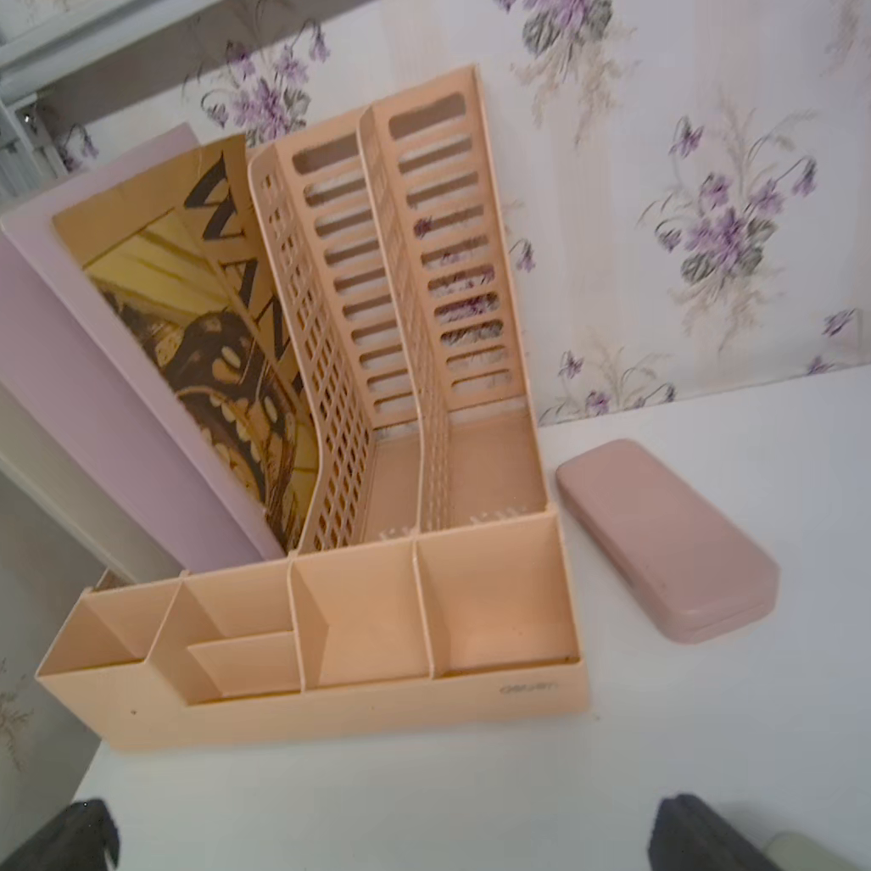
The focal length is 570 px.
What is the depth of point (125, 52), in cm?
44.6
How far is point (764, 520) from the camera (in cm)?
38.3
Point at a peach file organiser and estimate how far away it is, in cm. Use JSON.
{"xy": [466, 583], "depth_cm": 33.7}
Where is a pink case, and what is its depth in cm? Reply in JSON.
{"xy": [703, 577], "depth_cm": 33.2}
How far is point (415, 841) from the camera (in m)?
0.301
